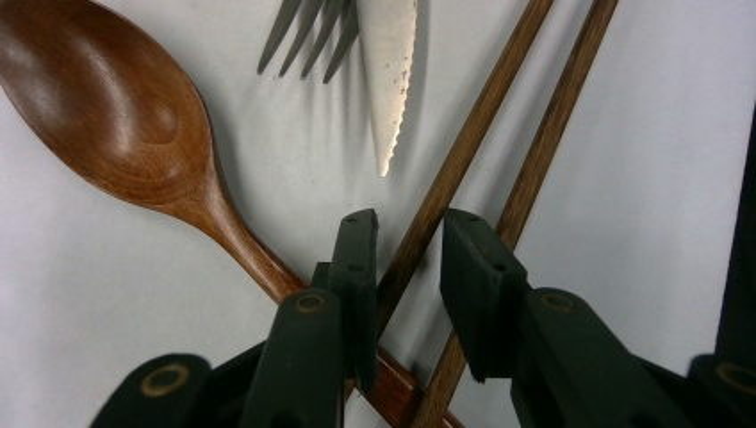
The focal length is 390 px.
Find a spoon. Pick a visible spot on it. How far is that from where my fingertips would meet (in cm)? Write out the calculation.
Where the fingertips would meet: pixel (410, 239), depth ≈ 11.4 cm
Spoon: pixel (104, 95), depth ≈ 10.4 cm
Forward = object depth − fingertip depth = 10.4 − 11.4 = -1.0 cm
Right of the fingertips ≈ -8.4 cm
Down from the fingertips ≈ -4.0 cm
Straight-line distance = √(forward² + right² + down²) = √((-1.0)² + (-8.4)² + (-4.0)²) = 9.4 cm
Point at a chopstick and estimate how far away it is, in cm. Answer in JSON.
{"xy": [444, 378], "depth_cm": 9.9}
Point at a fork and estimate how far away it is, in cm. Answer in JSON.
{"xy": [350, 34], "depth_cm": 11.4}
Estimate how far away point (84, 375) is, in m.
0.122
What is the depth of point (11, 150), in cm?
11.7
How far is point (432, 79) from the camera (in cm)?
11.5
